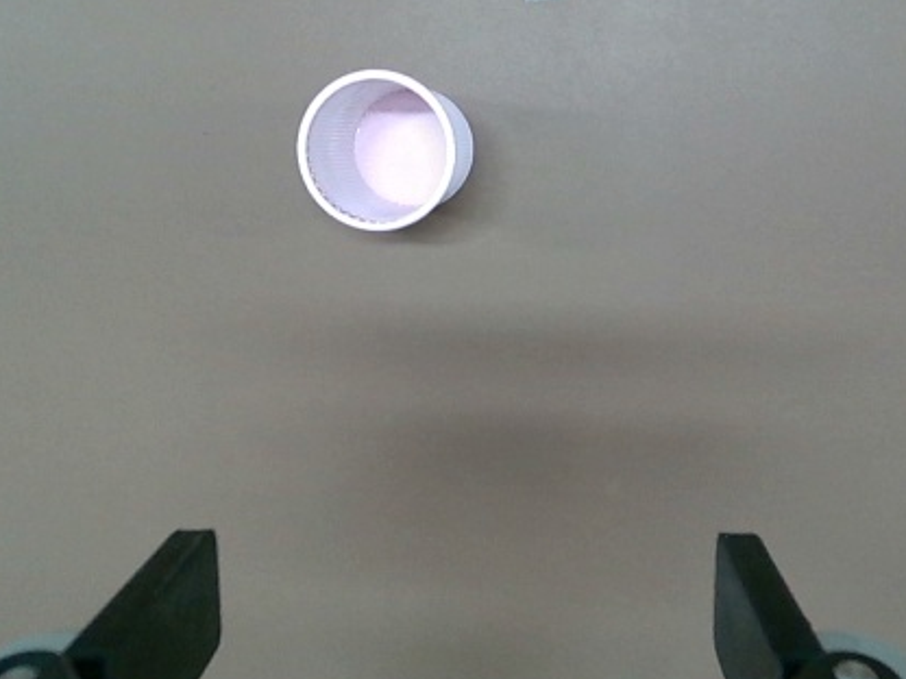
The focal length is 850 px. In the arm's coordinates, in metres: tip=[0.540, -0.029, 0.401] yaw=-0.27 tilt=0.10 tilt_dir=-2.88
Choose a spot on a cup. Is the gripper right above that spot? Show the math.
Cup: pixel (382, 138)
Spot straight below the gripper: (558, 245)
Error right in the image ~ -0.111 m
Error up in the image ~ 0.072 m
Image right, in the arm's axes = (cos(yaw), sin(yaw)) = (cos(-0.27), sin(-0.27)) = (0.964, -0.267)
Image up, in the arm's axes = (-sin(yaw), cos(yaw)) = (0.267, 0.964)
Move = error right * image right + error up * image up = -0.111 * (0.964, -0.267) + 0.072 * (0.267, 0.964) = (-0.088, 0.099) m
New position = tip + move = (0.540, -0.029) + (-0.088, 0.099) = (0.452, 0.070) m
Distance to move = sqrt((-0.088)**2 + 0.099**2) = 0.132 m
Lined up (within 0.02 m)? 0.132 >= 0.02, so no
